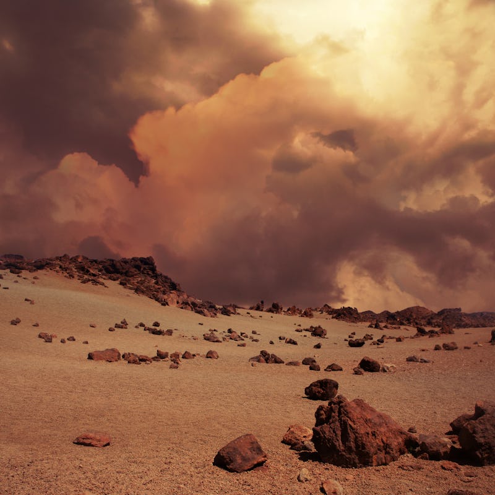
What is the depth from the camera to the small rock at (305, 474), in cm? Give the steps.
Edge pixels: (297, 476), (312, 476)
Real size across the line of sight: about 21.4 cm
Apparent size = 312 - 297 = 15 px
Focal length: about 390 px
Distance = focal length * real size / apparent size = 390 * 21.4 / 15 = 556.4 cm
